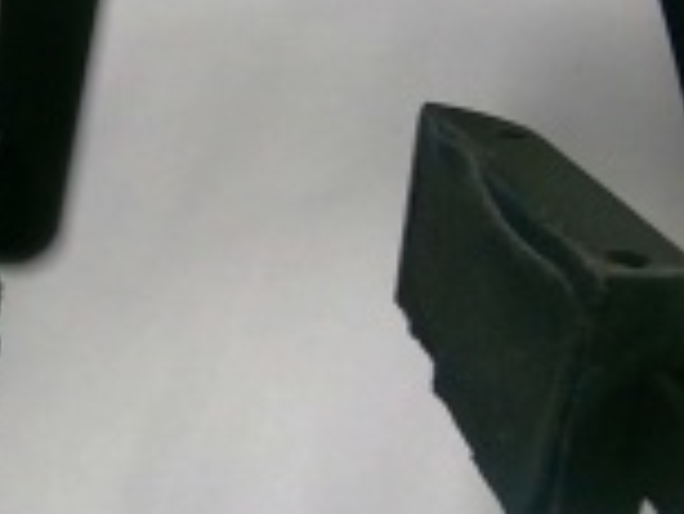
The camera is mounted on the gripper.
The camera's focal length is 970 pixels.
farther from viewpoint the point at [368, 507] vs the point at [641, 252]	The point at [368, 507]
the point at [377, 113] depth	33.7 centimeters
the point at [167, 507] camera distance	19.5 centimeters
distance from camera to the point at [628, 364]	8.6 centimeters
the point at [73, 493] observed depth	19.2 centimeters
